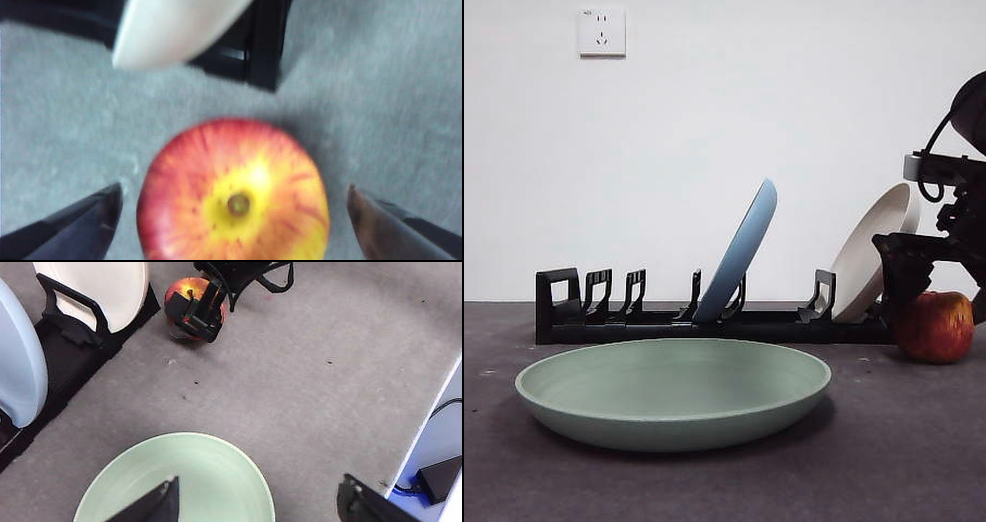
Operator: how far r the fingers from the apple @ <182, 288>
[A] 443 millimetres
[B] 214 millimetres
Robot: A
